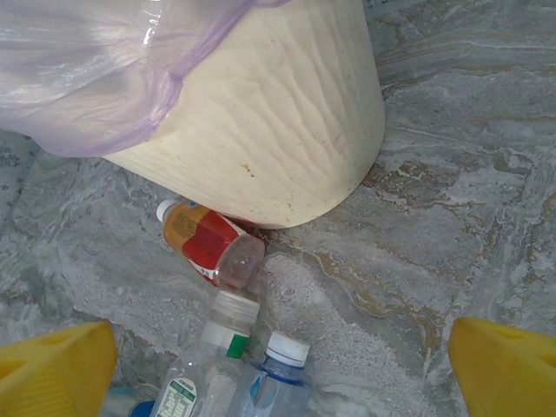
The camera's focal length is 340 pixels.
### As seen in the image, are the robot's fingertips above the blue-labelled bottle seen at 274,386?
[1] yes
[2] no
1

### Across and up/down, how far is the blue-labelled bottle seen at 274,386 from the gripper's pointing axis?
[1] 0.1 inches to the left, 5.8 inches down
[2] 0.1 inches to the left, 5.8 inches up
1

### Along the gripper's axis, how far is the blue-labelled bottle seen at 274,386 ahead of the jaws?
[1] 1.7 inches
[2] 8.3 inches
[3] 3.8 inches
3

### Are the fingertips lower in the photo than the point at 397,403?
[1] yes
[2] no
2

